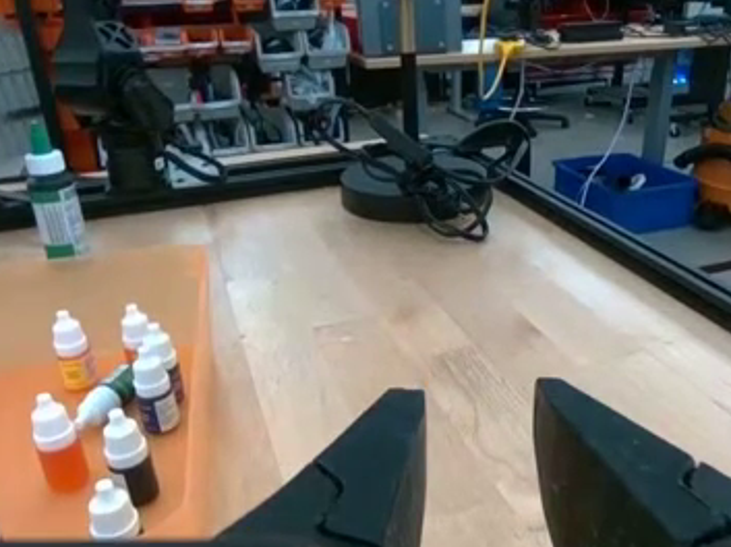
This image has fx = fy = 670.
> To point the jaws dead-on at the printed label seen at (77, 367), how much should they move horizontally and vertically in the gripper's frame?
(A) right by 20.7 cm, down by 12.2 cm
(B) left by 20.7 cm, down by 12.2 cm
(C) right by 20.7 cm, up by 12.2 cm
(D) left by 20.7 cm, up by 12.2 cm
B
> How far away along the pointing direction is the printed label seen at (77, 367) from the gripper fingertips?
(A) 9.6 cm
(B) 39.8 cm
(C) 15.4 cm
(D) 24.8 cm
D
